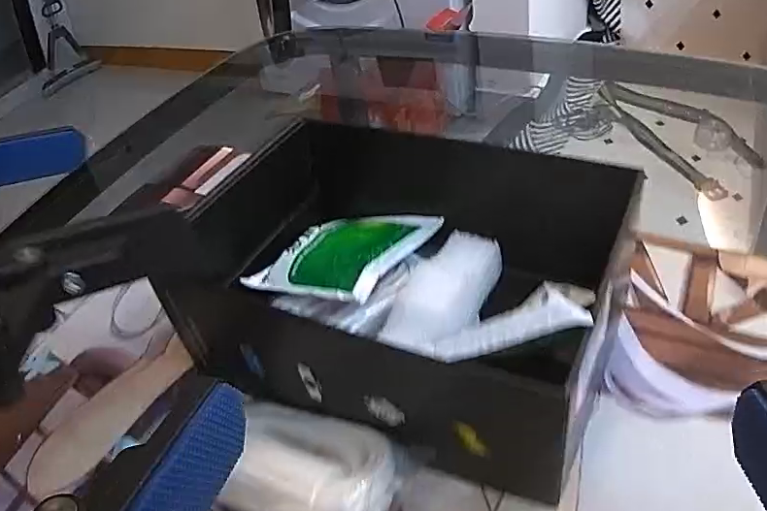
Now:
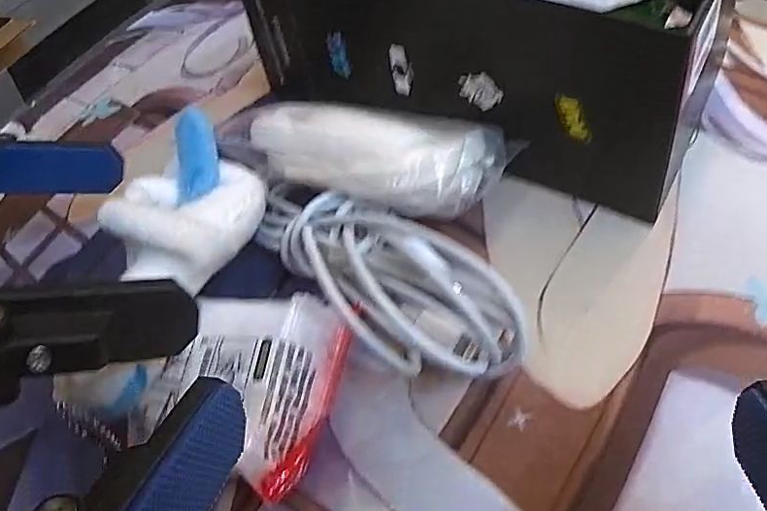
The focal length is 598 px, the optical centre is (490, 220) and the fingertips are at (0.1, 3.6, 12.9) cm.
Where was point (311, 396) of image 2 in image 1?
out of view
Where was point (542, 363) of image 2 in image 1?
out of view
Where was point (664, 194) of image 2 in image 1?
[565, 477]
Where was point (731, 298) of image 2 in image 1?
out of view
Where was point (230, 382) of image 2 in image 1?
out of view
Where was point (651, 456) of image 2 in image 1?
out of view
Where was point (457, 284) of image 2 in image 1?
out of view
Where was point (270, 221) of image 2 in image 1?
out of view
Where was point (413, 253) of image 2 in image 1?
out of view
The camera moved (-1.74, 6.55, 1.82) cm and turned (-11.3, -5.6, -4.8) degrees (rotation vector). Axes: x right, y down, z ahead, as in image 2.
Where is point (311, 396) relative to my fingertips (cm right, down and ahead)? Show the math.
Same point in image 1: out of view, so can't triangulate
Depth ≈ 14.4 cm
Right of the camera ≈ -4.6 cm
Down from the camera ≈ 4.5 cm
From the fingertips = (right, down, depth) − fingertips = (-4.6, 4.5, 14.4) − (0.1, 3.6, 12.9) = (-4.7, 0.9, 1.5) cm
Would the fingertips close on that exact spot? maybe
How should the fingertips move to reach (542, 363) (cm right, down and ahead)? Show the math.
Same point in image 1: out of view, so can't triangulate
Depth ≈ 16.5 cm
Right of the camera = (x − centre x) × depth ÷ focal length = (542 − 490) × 16.5 ÷ 598 = 1.4 cm
Down from the camera = (y − centre y) × depth ÷ focal length = (363 − 220) × 16.5 ÷ 598 = 3.9 cm
From the fingertips = (right, down, depth) − fingertips = (1.4, 3.9, 16.5) − (0.1, 3.6, 12.9) = (1.3, 0.3, 3.6) cm
Would the fingertips close on that exact spot? no
